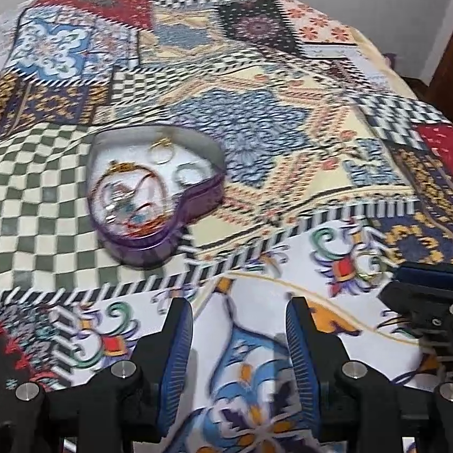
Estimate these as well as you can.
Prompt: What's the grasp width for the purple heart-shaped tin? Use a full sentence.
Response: The width of the purple heart-shaped tin is 9.5 cm.

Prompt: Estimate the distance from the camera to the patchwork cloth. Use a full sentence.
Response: From the lens, the patchwork cloth is about 30.0 cm away.

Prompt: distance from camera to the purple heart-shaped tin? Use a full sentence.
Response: The purple heart-shaped tin has a depth from the camera of 19.8 cm.

